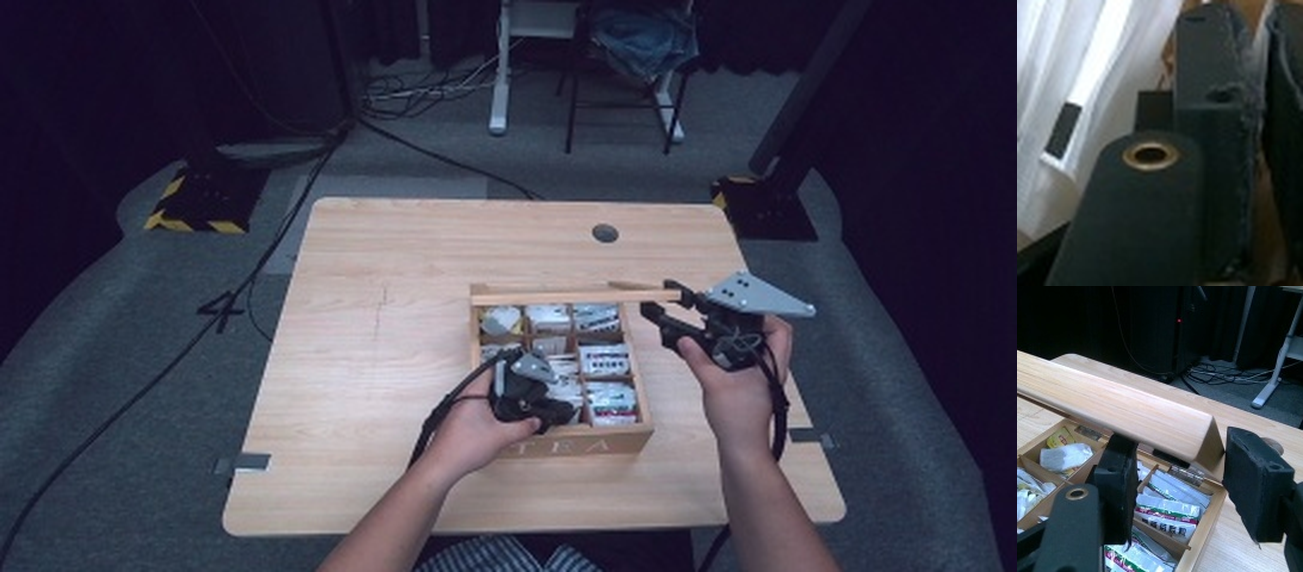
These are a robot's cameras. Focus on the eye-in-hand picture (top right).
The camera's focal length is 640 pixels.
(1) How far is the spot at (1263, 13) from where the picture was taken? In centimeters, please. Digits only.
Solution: 11.7
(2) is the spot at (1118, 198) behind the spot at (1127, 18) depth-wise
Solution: no
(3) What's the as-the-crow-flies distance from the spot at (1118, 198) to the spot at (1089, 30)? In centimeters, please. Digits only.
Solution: 4.5
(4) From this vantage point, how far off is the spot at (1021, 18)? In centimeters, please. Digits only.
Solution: 9.7
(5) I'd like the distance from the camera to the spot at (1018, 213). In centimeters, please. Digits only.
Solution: 8.9
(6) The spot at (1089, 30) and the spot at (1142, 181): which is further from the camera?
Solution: spot at (1089, 30)
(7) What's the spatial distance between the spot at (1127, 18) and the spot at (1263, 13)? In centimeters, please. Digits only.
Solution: 2.6
